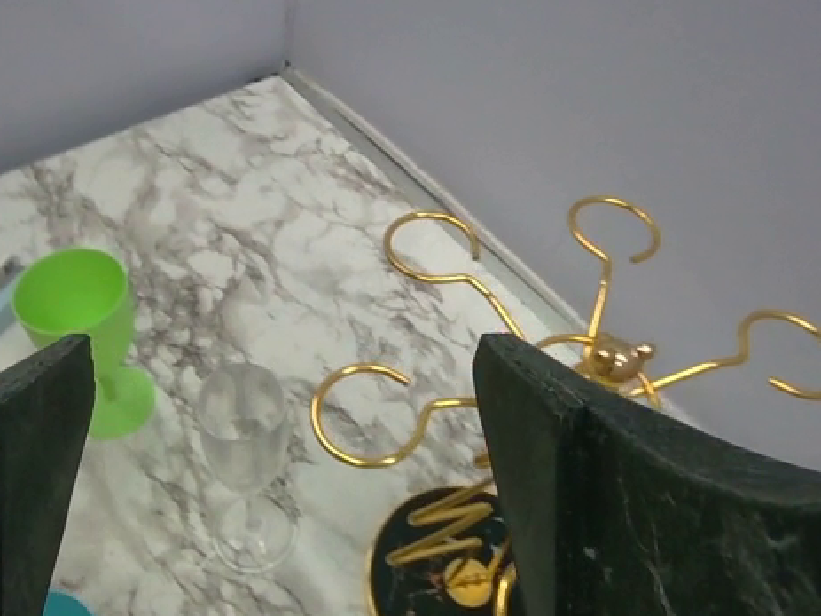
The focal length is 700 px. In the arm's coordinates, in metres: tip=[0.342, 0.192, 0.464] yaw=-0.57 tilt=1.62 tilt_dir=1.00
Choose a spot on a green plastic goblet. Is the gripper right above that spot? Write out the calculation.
Green plastic goblet: pixel (75, 290)
Spot straight below the gripper: below the image
Error right in the image ≈ -0.165 m
Error up in the image ≈ 0.267 m
Image right, in the arm's axes = (cos(yaw), sin(yaw)) = (cos(-0.57), sin(-0.57)) = (0.842, -0.540)
Image up, in the arm's axes = (-sin(yaw), cos(yaw)) = (0.540, 0.842)
Move = error right × image right + error up × image up = -0.165 × (0.842, -0.540) + 0.267 × (0.540, 0.842) = (0.005, 0.314) m
Target = tip + move = (0.342, 0.192) + (0.005, 0.314) = (0.347, 0.506) m
Distance to move = √(0.005² + 0.314²) = 0.314 m
Lined up (within 0.02 m)? 0.314 ≥ 0.02, so no
